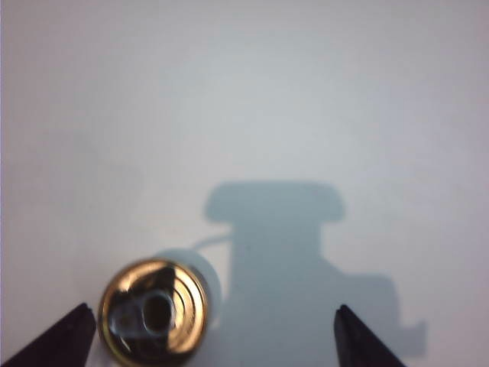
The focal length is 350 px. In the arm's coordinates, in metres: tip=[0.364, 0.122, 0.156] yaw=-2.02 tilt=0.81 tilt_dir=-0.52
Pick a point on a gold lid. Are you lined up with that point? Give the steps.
Gold lid: pixel (153, 303)
Spot straight below the gripper: (221, 293)
Error right in the image: about -0.035 m
Error up in the image: about -0.004 m
Image right, in the arm's axes = (cos(yaw), sin(yaw)) = (cos(-2.02), sin(-2.02)) = (-0.434, -0.901)
Image up, in the arm's axes = (-sin(yaw), cos(yaw)) = (0.901, -0.434)
Move = error right * image right + error up * image up = -0.035 * (-0.434, -0.901) + (-0.004) * (0.901, -0.434) = (0.012, 0.033) m
New position = tip + move = (0.364, 0.122) + (0.012, 0.033) = (0.376, 0.155) m
Length of the move = sqrt(0.012^2 + 0.033^2) = 0.035 m
Lined up (within 0.02 m)? 0.035 >= 0.02, so no
